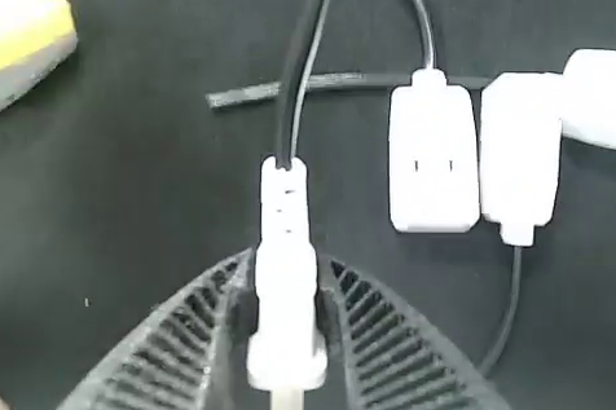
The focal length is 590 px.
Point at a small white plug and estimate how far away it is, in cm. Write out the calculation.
Location: (522, 102)
Edges: (517, 245), (522, 74)
Size in pixels = √((522 - 517)² + (245 - 74)²) = 171 px
Actual size ≈ 5.8 cm
Distance = focal length · actual size / size in pixels = 590 · 5.8 / 171 = 20.0 cm
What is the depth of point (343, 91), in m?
0.233
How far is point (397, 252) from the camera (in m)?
0.223
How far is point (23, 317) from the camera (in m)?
0.232
